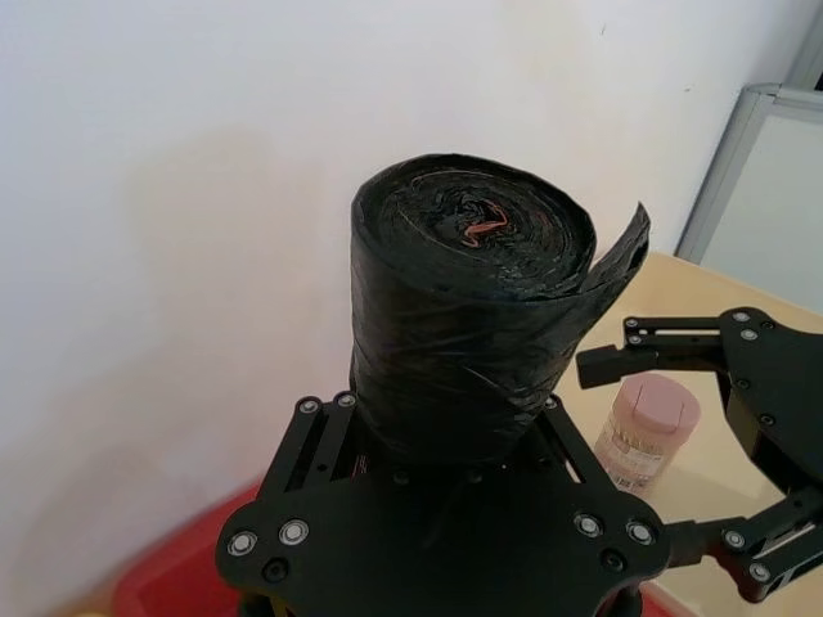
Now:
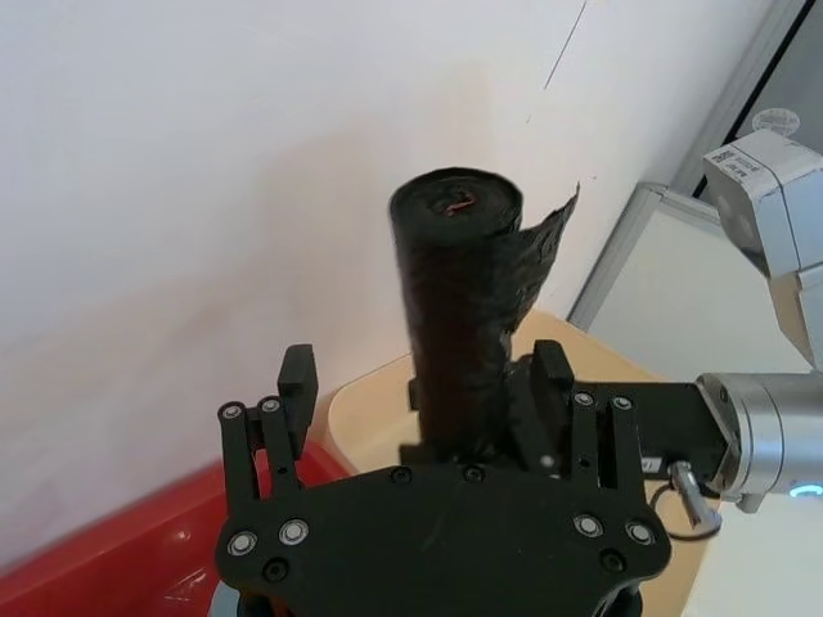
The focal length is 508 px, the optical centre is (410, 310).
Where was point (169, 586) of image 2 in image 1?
hidden
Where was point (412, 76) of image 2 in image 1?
out of view
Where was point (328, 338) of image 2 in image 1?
hidden
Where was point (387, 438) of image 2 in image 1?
hidden
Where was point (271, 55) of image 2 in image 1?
out of view
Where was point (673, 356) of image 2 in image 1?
[809, 280]
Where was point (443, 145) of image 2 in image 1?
[509, 76]
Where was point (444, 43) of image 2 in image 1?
out of view
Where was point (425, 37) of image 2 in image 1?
out of view
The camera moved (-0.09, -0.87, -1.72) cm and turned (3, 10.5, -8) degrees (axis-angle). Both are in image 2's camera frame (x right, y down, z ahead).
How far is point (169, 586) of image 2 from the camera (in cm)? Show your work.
Same point in image 1: hidden, so can't triangulate
Depth by eye: about 28.5 cm
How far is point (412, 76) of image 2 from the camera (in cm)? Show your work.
Same point in image 1: out of view, so can't triangulate
Depth by eye: about 26.1 cm
